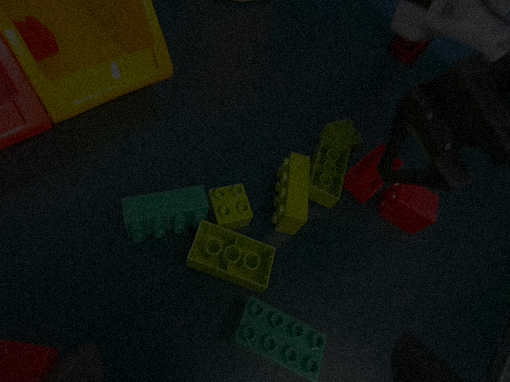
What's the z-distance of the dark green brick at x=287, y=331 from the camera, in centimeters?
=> 20.4 cm
